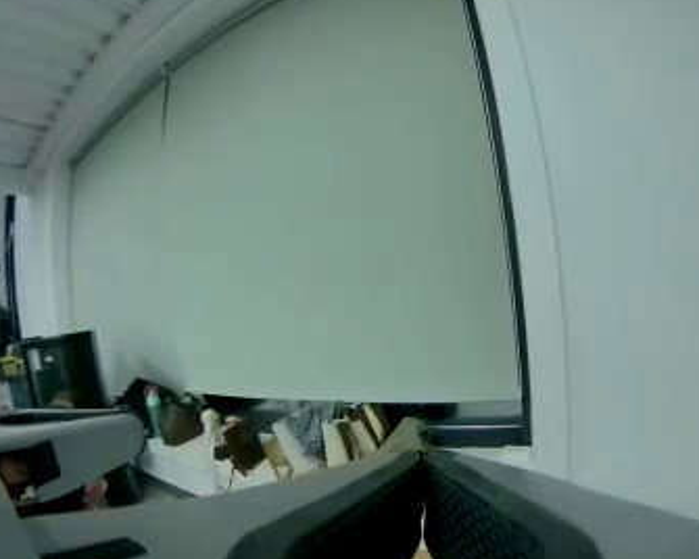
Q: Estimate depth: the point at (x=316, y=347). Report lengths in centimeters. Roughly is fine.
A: 127 centimeters
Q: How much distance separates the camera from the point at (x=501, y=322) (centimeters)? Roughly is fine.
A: 94 centimeters
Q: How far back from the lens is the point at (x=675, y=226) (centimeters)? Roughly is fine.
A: 53 centimeters
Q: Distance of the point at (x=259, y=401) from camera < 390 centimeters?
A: yep
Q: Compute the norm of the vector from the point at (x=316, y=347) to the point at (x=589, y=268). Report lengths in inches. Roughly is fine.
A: 40 inches
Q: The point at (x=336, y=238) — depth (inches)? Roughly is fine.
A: 48 inches
